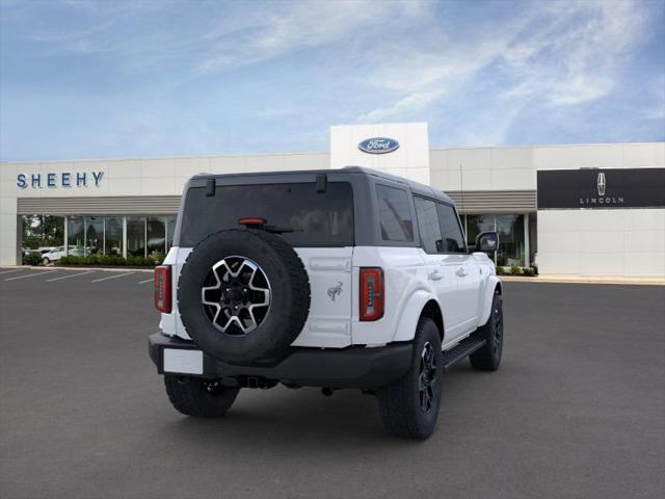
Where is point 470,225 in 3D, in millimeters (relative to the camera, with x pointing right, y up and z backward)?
(7016, 1244, -31531)

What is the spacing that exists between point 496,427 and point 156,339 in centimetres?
273

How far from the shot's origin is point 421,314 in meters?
4.79

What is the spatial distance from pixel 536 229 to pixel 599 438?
27.2m

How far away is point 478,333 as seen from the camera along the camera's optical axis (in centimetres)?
708

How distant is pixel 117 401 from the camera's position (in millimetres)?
5773

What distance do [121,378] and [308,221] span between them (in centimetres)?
361

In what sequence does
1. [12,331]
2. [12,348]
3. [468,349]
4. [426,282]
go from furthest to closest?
1. [12,331]
2. [12,348]
3. [468,349]
4. [426,282]

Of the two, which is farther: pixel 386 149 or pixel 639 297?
pixel 386 149

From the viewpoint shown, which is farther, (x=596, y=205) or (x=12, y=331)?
(x=596, y=205)

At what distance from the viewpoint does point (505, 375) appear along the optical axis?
7.01 m

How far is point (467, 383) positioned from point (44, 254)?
1376 inches

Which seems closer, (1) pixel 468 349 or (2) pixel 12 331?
(1) pixel 468 349

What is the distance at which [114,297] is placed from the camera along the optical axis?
670 inches

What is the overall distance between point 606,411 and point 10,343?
8.18 metres

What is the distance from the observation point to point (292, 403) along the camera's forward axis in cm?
572

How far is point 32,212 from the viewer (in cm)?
3506

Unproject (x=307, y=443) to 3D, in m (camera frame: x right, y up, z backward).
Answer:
(-0.19, -1.42, -4.54)

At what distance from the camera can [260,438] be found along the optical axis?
4.66 metres

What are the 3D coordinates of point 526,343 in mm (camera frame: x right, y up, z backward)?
(2919, -1417, -9320)

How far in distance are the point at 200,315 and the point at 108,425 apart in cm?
163

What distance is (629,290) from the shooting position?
816 inches

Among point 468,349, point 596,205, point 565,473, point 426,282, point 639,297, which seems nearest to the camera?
point 565,473
